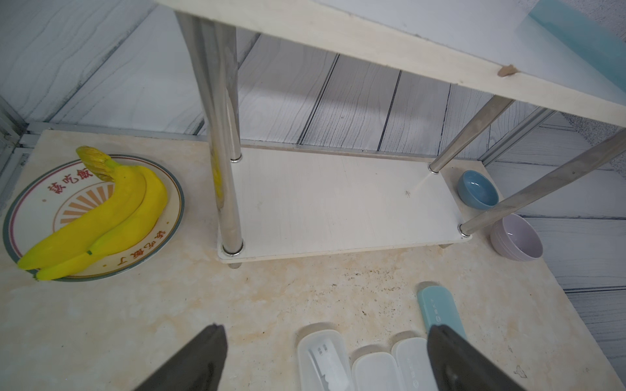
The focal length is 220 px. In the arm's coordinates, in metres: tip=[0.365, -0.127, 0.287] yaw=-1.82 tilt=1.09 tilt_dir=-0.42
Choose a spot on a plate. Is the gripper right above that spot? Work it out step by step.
Plate: pixel (68, 190)
Where the gripper would land: (262, 354)
Error right in the picture ≈ -0.312 m
Error up in the picture ≈ 0.192 m
Picture right, in the arm's axes = (cos(yaw), sin(yaw)) = (cos(-1.82), sin(-1.82)) = (-0.247, -0.969)
Picture up, in the arm's axes = (-sin(yaw), cos(yaw)) = (0.969, -0.247)
Move = error right × picture right + error up × picture up = -0.312 × (-0.247, -0.969) + 0.192 × (0.969, -0.247) = (0.263, 0.255) m
New position = tip + move = (0.365, -0.127) + (0.263, 0.255) = (0.628, 0.128) m
Length of the move = √(0.263² + 0.255²) = 0.366 m
Lined up (within 0.02 m)? 0.366 ≥ 0.02, so no
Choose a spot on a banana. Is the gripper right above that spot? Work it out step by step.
Banana: pixel (135, 227)
Where the gripper would land: (262, 354)
Error right in the picture ≈ -0.191 m
Error up in the picture ≈ 0.133 m
Picture right, in the arm's axes = (cos(yaw), sin(yaw)) = (cos(-1.82), sin(-1.82)) = (-0.247, -0.969)
Picture up, in the arm's axes = (-sin(yaw), cos(yaw)) = (0.969, -0.247)
Move = error right × picture right + error up × picture up = -0.191 × (-0.247, -0.969) + 0.133 × (0.969, -0.247) = (0.176, 0.152) m
New position = tip + move = (0.365, -0.127) + (0.176, 0.152) = (0.541, 0.025) m
Length of the move = √(0.176² + 0.152²) = 0.233 m
Lined up (within 0.02 m)? 0.233 ≥ 0.02, so no
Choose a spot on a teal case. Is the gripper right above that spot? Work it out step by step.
Teal case: pixel (435, 299)
Where the gripper would land: (262, 354)
Error right in the picture ≈ 0.315 m
Error up in the picture ≈ 0.086 m
Picture right, in the arm's axes = (cos(yaw), sin(yaw)) = (cos(-1.82), sin(-1.82)) = (-0.247, -0.969)
Picture up, in the arm's axes = (-sin(yaw), cos(yaw)) = (0.969, -0.247)
Move = error right × picture right + error up × picture up = 0.315 × (-0.247, -0.969) + 0.086 × (0.969, -0.247) = (0.006, -0.326) m
New position = tip + move = (0.365, -0.127) + (0.006, -0.326) = (0.371, -0.453) m
Length of the move = √(0.006² + (-0.326)²) = 0.326 m
Lined up (within 0.02 m)? 0.326 ≥ 0.02, so no
